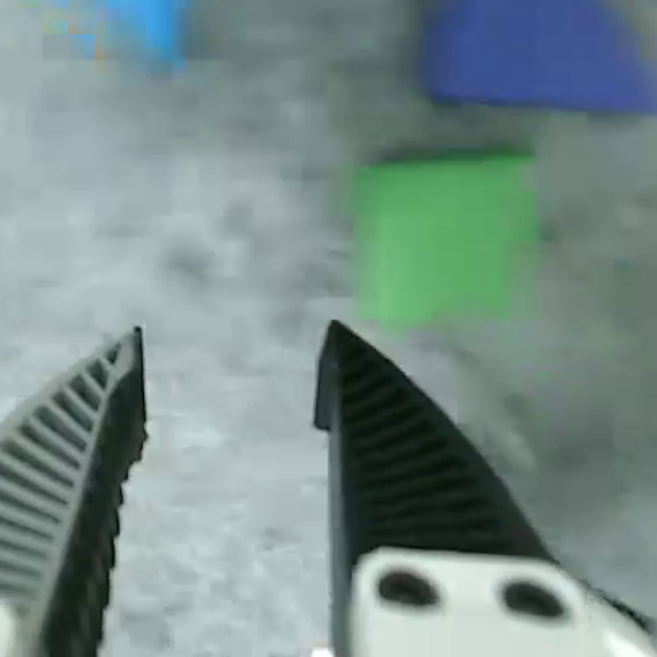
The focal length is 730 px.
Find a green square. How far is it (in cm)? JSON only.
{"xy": [445, 234], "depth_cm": 15.3}
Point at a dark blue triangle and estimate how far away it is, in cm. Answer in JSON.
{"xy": [528, 15], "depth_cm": 13.7}
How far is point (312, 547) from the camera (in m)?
0.195
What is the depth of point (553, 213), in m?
0.159
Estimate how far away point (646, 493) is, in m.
0.185
